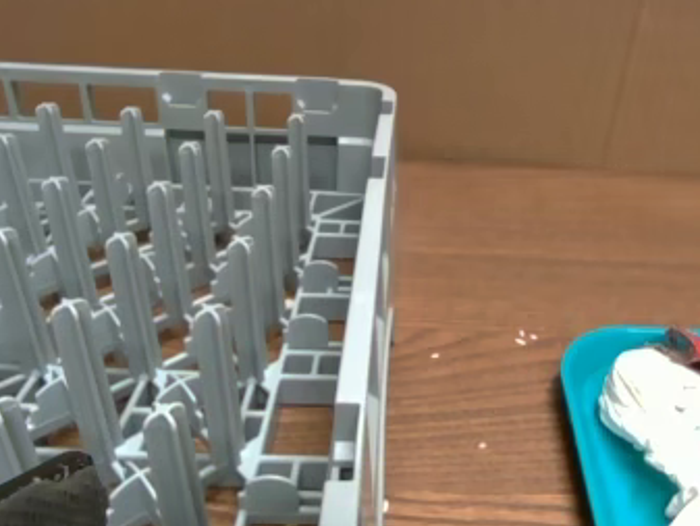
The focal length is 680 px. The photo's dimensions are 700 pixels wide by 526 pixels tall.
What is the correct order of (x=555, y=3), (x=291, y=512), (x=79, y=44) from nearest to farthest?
1. (x=291, y=512)
2. (x=555, y=3)
3. (x=79, y=44)

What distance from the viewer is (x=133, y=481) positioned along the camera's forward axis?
268 millimetres

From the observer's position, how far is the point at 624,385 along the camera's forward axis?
12.27 inches

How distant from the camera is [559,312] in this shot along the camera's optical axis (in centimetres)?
41.4

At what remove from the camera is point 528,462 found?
0.312 m

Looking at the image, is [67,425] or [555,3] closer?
[67,425]

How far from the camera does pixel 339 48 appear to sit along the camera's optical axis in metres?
0.571

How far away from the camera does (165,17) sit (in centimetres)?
57.8

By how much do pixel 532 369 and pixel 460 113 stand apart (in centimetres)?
29.2

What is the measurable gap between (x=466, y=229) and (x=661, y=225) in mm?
158

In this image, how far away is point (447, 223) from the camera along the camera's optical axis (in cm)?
51.5

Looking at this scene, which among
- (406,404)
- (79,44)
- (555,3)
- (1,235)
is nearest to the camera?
(1,235)

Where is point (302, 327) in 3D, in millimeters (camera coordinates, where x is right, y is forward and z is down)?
(-23, 351, 33)

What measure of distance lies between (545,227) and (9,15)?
0.478 metres

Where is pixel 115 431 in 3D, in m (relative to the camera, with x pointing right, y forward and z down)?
(-0.097, 0.296, 0.070)

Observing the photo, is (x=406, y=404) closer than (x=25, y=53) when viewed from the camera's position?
Yes

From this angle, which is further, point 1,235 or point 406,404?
point 406,404

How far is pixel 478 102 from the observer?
58.2 centimetres

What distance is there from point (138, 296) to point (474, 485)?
6.87 inches

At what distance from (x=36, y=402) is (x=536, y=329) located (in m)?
0.266

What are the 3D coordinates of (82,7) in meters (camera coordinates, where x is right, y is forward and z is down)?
(-0.220, 0.583, -0.212)

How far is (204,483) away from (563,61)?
17.42 inches

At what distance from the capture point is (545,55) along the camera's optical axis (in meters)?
0.552
